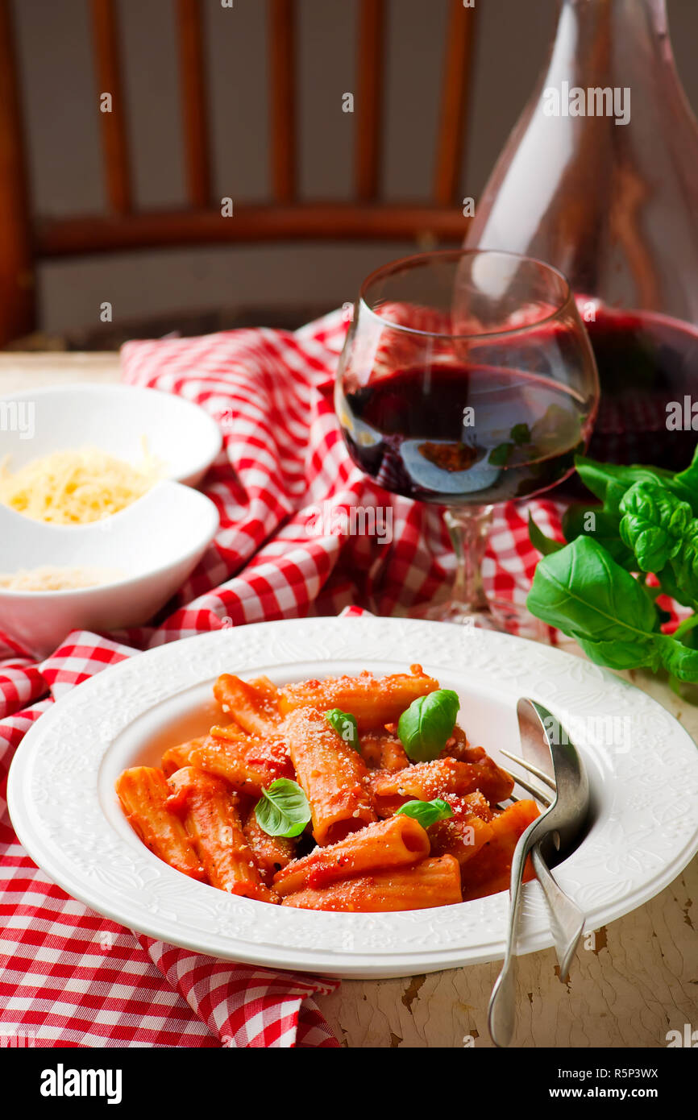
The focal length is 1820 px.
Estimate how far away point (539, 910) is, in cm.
60.8
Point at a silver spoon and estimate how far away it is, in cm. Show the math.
Location: (542, 829)
Edge pixels: (505, 1044), (559, 725)
Span in pixels = √((559 − 505)² + (1044 − 725)²) = 324 px
Physical span ≈ 11.8 cm
Depth = focal length × physical span ÷ span in pixels = 1820 × 11.8 ÷ 324 = 66.3 cm
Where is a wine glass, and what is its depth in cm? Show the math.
Location: (466, 398)
Edge pixels: (459, 250), (476, 623)
Span in pixels = √((476 − 459)² + (623 − 250)²) = 373 px
Physical span ≈ 16.1 cm
Depth = focal length × physical span ÷ span in pixels = 1820 × 16.1 ÷ 373 = 78.6 cm
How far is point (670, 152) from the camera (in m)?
0.888
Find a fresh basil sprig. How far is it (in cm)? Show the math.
Location: (428, 725)
Edge pixels: (409, 757), (450, 689)
Span in pixels = √((450 − 409)² + (757 − 689)²) = 79 px
Physical span ≈ 3.0 cm
Depth = focal length × physical span ÷ span in pixels = 1820 × 3.0 ÷ 79 = 69.1 cm
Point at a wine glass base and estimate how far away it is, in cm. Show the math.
Location: (486, 617)
Edge pixels: (410, 611), (547, 626)
Span in pixels = √((547 − 410)² + (626 − 611)²) = 138 px
Physical span ≈ 6.3 cm
Depth = focal length × physical span ÷ span in pixels = 1820 × 6.3 ÷ 138 = 83.1 cm
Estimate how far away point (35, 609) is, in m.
0.787
